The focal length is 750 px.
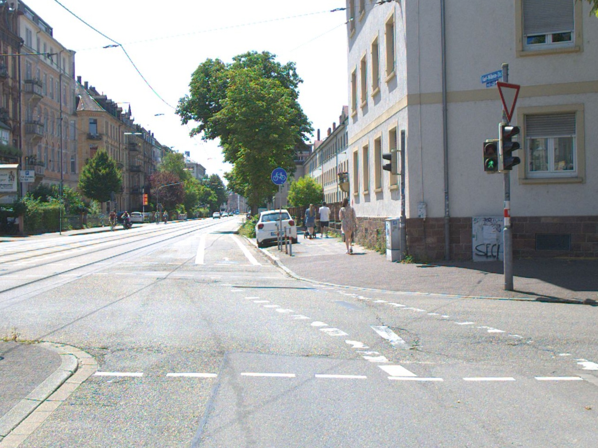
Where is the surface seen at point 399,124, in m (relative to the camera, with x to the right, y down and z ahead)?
(2.72, -2.57, 20.50)

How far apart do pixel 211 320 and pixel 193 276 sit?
7.79 m

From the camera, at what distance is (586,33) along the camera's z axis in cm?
1812

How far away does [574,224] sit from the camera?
18.3 meters

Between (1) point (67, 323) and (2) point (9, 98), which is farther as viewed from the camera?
(2) point (9, 98)

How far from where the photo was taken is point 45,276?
17901 millimetres

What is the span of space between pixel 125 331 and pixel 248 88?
40.4 metres

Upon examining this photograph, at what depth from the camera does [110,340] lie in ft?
28.2

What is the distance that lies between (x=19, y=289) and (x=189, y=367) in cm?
842

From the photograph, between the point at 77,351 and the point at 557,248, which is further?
the point at 557,248

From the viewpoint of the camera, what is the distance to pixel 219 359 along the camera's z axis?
7.69 meters

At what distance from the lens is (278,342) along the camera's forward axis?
8.78 meters

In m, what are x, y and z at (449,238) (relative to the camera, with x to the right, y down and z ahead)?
(3.81, 0.35, 19.18)

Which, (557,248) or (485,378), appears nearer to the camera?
(485,378)

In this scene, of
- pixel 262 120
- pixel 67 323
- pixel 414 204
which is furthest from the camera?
pixel 262 120

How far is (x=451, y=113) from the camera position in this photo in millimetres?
19160

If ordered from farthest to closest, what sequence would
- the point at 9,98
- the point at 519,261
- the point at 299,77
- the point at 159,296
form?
the point at 9,98
the point at 299,77
the point at 519,261
the point at 159,296

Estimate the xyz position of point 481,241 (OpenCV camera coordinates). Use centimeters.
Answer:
(449, 41, 1867)

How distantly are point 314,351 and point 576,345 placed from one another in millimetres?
2985

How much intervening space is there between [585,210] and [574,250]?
96cm

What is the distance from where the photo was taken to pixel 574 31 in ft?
60.3

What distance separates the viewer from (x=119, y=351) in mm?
7986

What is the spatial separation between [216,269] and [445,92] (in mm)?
7425
